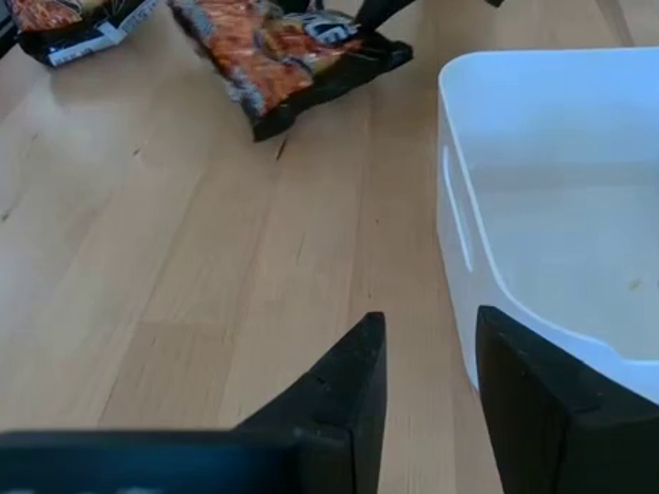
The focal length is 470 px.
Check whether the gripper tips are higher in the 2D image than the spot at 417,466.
yes
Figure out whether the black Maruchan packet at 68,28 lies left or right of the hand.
left
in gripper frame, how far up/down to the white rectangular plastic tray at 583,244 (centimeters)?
down 2.1
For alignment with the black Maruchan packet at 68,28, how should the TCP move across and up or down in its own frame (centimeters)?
left 22.1, up 9.1
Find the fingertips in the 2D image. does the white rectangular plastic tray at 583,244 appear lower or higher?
higher
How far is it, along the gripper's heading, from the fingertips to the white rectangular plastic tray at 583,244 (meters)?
0.129
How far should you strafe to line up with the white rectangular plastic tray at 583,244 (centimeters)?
right 9.3
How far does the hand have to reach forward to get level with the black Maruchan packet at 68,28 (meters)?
0.258
